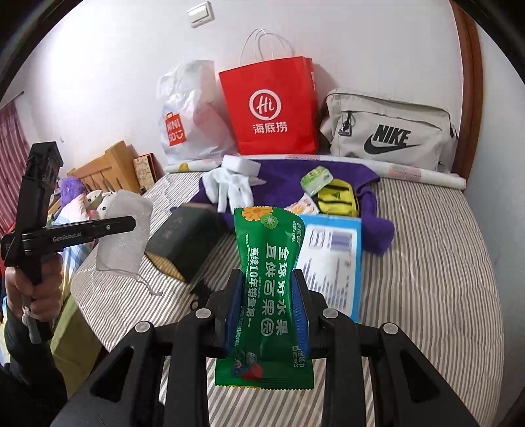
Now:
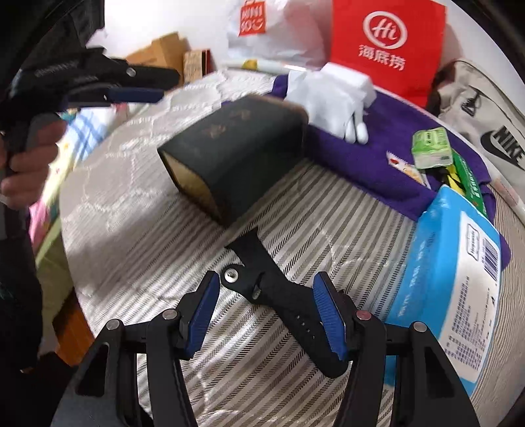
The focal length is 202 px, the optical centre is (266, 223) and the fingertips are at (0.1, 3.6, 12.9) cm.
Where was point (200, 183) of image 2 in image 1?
[166, 262]
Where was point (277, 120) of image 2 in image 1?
[195, 219]
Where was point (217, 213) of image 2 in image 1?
[180, 275]
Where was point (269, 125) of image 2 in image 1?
[193, 223]
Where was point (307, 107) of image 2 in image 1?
[218, 198]
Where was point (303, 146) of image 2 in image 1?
[219, 226]
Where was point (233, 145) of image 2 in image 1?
[177, 239]
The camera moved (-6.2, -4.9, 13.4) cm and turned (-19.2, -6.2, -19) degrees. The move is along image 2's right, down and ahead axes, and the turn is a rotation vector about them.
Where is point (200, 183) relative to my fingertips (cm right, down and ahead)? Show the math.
In image 1: (166, 262)
Lens distortion: too large to triangulate
Depth ~ 13.1 cm
Right of the camera ~ -4.5 cm
Down from the camera ~ -2.8 cm
From the fingertips = (right, down, depth) - fingertips = (-4.5, -2.8, 13.1) - (0.1, 3.6, 12.9) = (-4.6, -6.4, 0.2) cm
If I closed now, would that point be between the fingertips? no
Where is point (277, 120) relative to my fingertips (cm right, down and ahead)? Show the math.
In image 1: (195, 219)
Lens distortion: too large to triangulate
Depth ~ 15.3 cm
Right of the camera ~ 0.9 cm
Down from the camera ~ -8.7 cm
From the fingertips = (right, down, depth) - fingertips = (0.9, -8.7, 15.3) - (0.1, 3.6, 12.9) = (0.8, -12.3, 2.4) cm
If I closed now, would that point be between the fingertips? no
